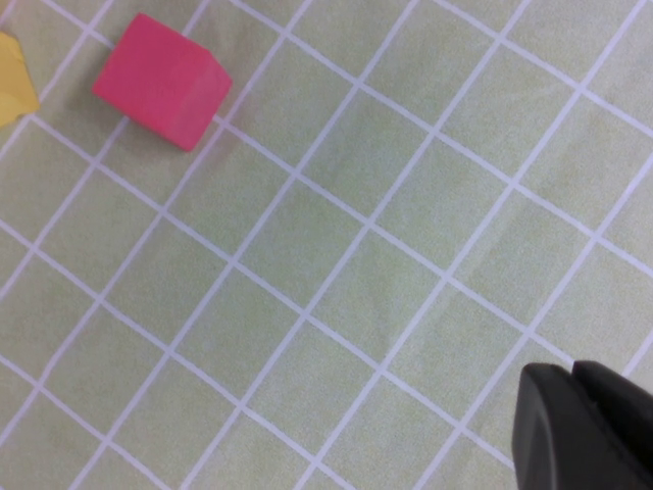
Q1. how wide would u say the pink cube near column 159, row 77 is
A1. 4.7 centimeters.

